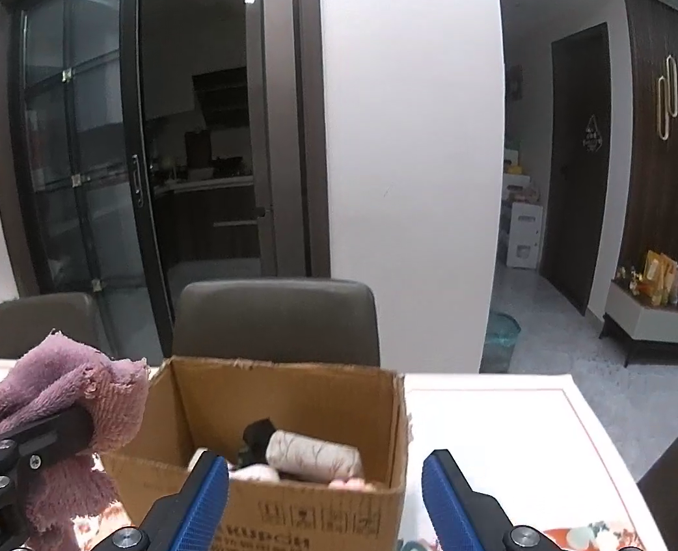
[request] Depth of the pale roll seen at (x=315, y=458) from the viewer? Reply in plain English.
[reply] Its depth is about 0.32 m.
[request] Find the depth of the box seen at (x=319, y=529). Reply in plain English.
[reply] 0.23 m.
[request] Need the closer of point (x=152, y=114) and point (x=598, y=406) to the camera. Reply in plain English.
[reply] Point (x=598, y=406) is nearer.
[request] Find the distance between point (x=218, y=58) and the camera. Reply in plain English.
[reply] Point (x=218, y=58) sits about 3.08 m away.
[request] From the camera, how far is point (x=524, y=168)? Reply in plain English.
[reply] Depth: 3.54 m.
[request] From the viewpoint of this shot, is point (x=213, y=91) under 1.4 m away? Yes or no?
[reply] No
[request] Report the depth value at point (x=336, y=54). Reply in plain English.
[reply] Depth: 1.18 m.
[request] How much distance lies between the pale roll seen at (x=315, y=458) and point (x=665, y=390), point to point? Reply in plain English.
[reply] Estimated: 2.29 m.
